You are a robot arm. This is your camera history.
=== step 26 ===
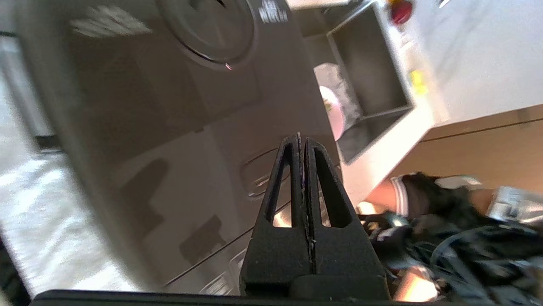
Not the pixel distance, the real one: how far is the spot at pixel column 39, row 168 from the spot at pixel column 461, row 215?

about 23.8 in

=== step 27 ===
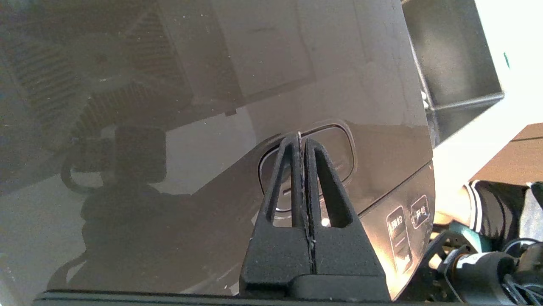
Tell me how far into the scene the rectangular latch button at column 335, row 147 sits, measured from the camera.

about 6.3 in

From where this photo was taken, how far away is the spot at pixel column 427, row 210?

about 8.2 in

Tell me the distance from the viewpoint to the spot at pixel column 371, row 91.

about 6.9 in

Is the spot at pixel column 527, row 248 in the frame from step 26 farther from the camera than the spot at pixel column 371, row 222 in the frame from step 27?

yes

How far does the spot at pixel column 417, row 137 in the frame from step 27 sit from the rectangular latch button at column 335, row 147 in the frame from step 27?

about 3.2 in

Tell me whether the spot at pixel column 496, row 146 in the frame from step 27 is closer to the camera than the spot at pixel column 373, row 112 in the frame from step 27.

no

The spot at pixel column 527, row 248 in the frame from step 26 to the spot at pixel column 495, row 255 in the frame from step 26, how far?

about 1.6 in

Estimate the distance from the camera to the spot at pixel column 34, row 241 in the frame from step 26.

about 11.8 in

